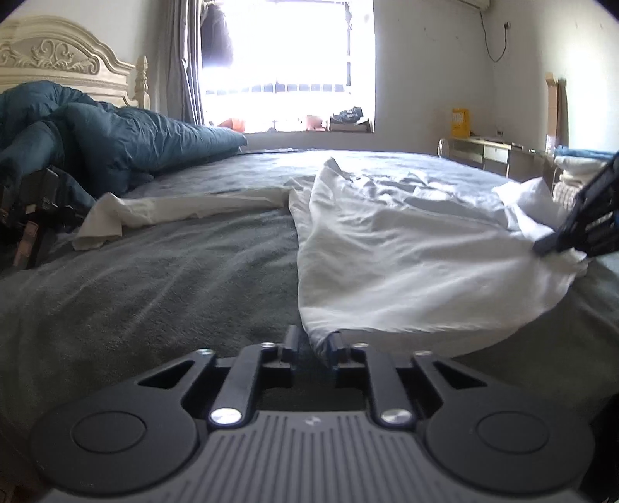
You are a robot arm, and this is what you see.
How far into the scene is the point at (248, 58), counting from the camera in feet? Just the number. 7.9
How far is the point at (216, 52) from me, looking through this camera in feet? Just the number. 6.3
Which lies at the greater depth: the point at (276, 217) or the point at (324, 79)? point at (324, 79)
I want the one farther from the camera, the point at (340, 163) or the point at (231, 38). point at (231, 38)
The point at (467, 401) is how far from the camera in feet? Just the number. 0.2
